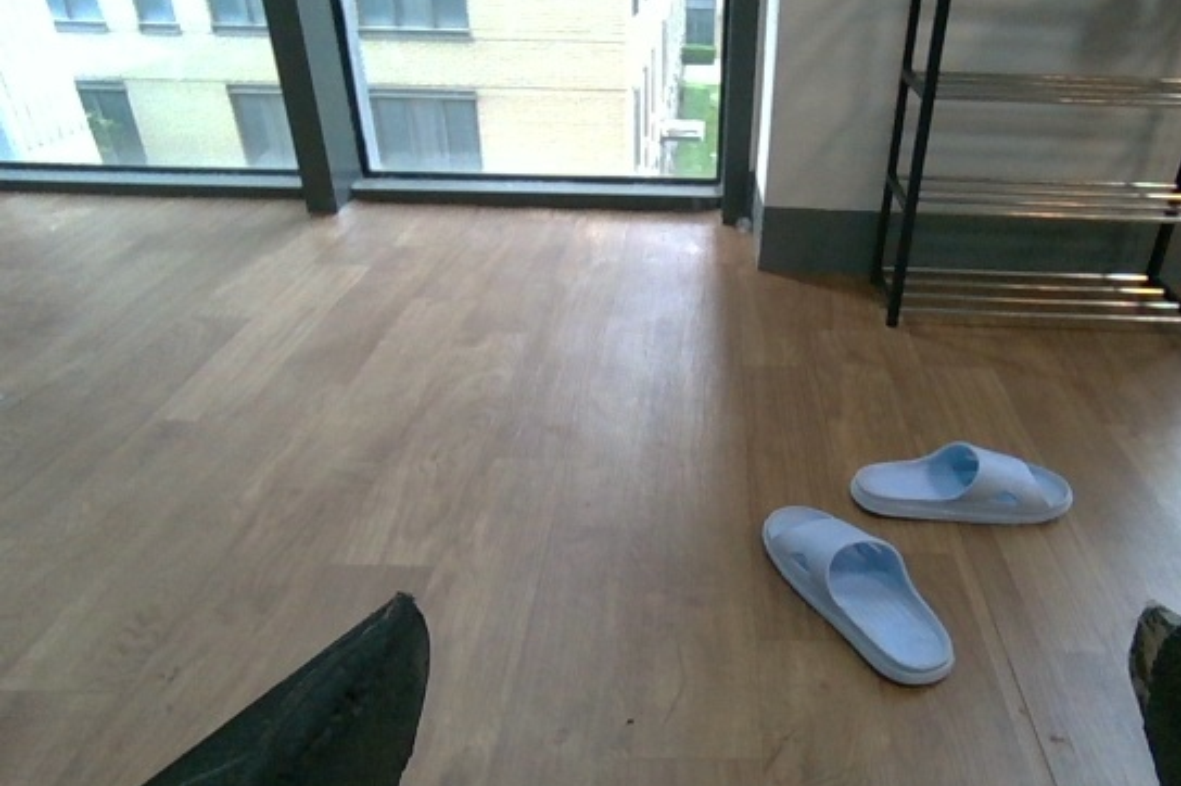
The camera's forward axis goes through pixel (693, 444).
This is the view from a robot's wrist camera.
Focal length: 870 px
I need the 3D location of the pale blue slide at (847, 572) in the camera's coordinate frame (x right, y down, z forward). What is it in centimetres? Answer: (15.0, 12.6, 83.8)
